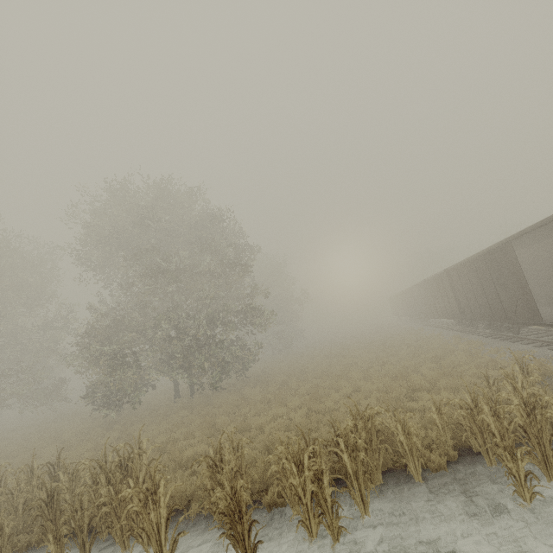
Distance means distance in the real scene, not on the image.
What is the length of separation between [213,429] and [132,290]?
1060cm

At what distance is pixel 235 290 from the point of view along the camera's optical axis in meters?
22.9

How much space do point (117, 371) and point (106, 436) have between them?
3.33m

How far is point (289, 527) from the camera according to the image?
18.9 feet

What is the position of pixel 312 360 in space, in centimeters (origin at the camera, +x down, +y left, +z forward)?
(795, -338, 2609)

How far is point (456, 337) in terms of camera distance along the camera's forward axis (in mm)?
19281

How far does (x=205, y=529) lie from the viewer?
627 centimetres

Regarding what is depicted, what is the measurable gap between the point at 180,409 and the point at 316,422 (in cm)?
1021

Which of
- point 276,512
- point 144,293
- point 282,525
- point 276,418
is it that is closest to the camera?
point 282,525

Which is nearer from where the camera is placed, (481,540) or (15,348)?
(481,540)

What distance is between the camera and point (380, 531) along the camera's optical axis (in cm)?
518

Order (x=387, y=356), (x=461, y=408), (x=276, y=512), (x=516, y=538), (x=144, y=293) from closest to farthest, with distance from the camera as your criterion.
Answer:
(x=516, y=538), (x=276, y=512), (x=461, y=408), (x=144, y=293), (x=387, y=356)

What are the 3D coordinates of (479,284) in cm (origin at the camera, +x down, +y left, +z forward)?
(45, -1106, 1503)

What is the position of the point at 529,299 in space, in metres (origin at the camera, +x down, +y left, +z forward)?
(0.92, -10.18, 11.14)

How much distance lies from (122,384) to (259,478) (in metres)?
13.5

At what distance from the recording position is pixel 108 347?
1688cm

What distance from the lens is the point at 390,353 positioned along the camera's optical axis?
20688 mm

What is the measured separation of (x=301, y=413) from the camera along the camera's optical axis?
11.1 m

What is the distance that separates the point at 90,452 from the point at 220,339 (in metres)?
8.07

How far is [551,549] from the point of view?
420cm

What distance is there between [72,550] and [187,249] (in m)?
15.7

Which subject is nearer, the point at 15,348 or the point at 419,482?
the point at 419,482

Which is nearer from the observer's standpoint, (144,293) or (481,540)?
(481,540)
